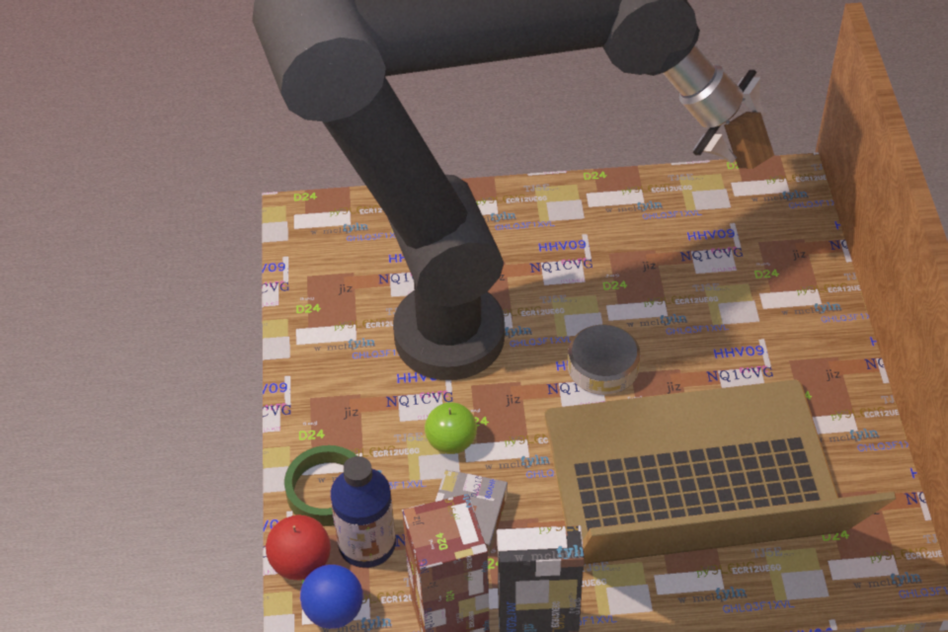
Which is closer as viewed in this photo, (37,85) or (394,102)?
(394,102)

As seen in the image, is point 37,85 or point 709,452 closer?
point 709,452

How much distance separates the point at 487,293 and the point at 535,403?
15.5 cm

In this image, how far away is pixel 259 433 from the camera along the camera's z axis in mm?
2706

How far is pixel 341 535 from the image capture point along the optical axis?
175.3 centimetres

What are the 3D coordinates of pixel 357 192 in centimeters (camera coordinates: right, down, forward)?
(-15.2, -16.3, 214.5)

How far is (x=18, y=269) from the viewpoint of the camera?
9.657ft

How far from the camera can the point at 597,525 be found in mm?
1800

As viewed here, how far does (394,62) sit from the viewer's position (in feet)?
5.215

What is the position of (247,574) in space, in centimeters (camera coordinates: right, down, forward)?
(-35.2, 40.1, 253.6)

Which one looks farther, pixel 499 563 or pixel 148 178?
pixel 148 178

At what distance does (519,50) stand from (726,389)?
0.498 metres

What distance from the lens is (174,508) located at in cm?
261.5

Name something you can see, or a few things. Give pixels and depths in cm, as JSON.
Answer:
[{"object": "box", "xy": [540, 579], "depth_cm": 161.6}, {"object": "bottle", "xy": [362, 513], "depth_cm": 170.5}]

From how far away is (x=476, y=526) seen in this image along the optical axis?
5.290 feet

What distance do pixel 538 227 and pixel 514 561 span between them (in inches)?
24.50

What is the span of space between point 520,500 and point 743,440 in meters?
0.265

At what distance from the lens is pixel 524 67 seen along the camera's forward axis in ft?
10.694
